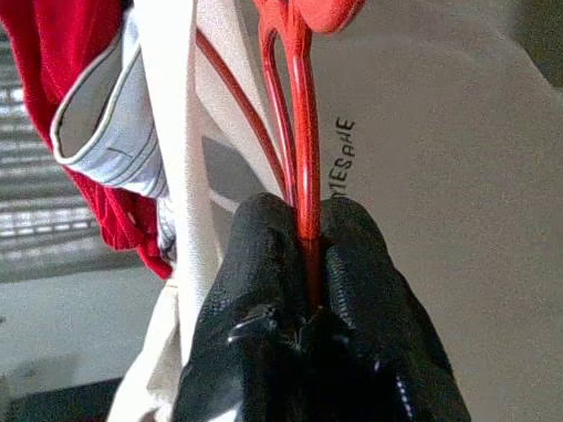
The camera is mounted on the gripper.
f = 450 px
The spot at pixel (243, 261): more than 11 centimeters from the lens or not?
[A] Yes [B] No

[B]

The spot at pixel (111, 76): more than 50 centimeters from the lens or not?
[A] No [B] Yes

[A]

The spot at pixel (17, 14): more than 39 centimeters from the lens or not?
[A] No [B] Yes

[A]

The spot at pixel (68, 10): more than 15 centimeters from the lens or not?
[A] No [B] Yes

[B]

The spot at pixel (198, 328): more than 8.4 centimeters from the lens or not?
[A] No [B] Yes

[A]

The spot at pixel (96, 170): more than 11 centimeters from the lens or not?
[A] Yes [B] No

[A]

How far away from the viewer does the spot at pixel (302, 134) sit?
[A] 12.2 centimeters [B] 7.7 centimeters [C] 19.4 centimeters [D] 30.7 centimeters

[B]

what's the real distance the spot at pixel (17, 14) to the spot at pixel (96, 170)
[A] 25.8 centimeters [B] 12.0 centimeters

[B]

